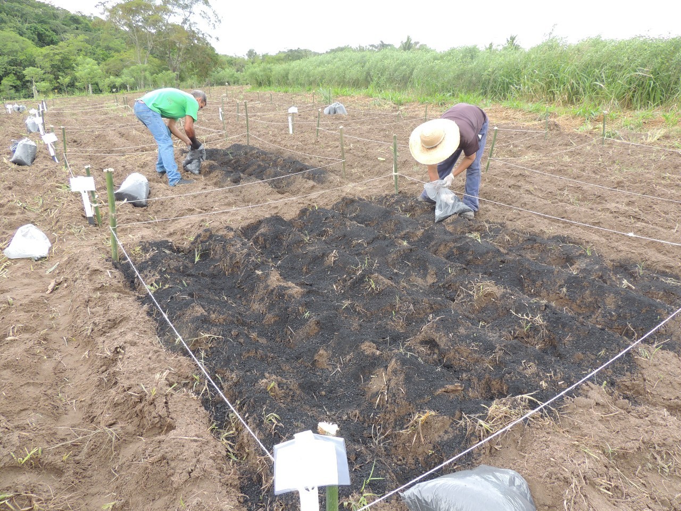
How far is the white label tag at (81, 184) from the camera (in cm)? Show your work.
Endpoints: (70, 185), (94, 182)
Actual size: about 23.6 cm
Size in the image = sqrt((94 - 70)^2 + (185 - 182)^2) = 24 px
Focal length: about 440 px
Depth = focal length * actual size / size in the image = 440 * 23.6 / 24 = 432.7 cm
